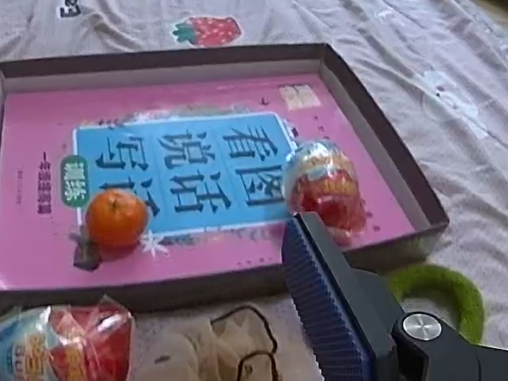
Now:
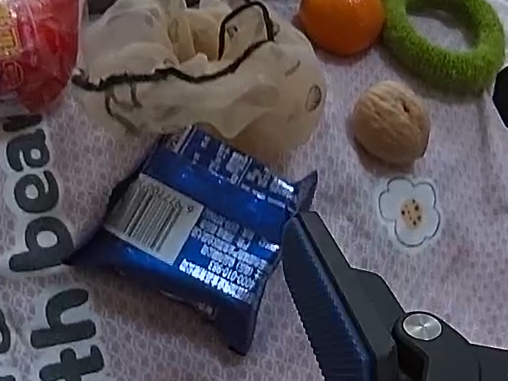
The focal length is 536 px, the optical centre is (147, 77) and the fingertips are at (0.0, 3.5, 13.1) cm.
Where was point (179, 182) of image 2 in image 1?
out of view
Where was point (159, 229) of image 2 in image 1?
out of view
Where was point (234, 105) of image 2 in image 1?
out of view
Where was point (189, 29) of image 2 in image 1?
[215, 359]
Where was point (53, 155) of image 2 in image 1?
out of view
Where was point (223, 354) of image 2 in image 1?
out of view
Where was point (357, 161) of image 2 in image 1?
out of view
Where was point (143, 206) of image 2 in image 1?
out of view
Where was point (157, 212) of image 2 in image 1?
out of view
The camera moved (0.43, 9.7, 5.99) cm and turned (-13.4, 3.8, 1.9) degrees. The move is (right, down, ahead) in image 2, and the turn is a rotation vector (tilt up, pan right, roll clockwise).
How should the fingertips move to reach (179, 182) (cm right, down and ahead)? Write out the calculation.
Same point in image 1: out of view, so can't triangulate
Estimated depth ≈ 17.4 cm
Right of the camera = (x − centre x) × depth ÷ focal length = (179 − 147) × 17.4 ÷ 536 = 1.0 cm
Down from the camera = (y − centre y) × depth ÷ focal length = (182 − 77) × 17.4 ÷ 536 = 3.4 cm
From the fingertips = (right, down, depth) − fingertips = (1.0, 3.4, 17.4) − (0.0, 3.5, 13.1) = (1.0, -0.1, 4.3) cm
Between the fingers? no
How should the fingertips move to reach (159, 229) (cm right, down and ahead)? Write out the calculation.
Same point in image 1: out of view, so can't triangulate
Estimated depth ≈ 16.7 cm
Right of the camera ≈ 0.4 cm
Down from the camera ≈ 4.9 cm
From the fingertips = (right, down, depth) − fingertips = (0.4, 4.9, 16.7) − (0.0, 3.5, 13.1) = (0.4, 1.4, 3.6) cm
Between the fingers? no
